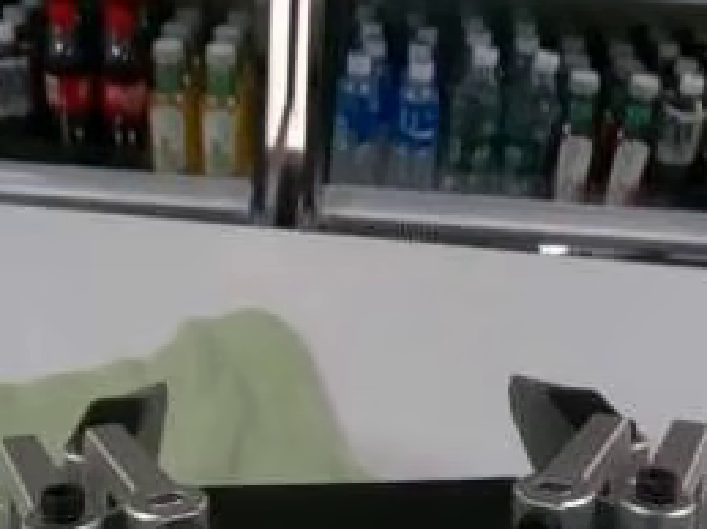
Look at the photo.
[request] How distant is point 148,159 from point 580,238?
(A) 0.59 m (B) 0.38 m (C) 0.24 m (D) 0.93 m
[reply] A
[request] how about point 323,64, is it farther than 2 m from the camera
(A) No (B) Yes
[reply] A
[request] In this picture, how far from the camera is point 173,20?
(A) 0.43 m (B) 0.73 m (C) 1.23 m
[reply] C
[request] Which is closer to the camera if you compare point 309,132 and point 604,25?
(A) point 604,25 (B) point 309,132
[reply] B
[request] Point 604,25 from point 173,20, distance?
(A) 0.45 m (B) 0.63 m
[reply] B
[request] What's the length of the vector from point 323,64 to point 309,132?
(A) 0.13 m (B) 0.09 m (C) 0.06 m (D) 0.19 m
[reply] B
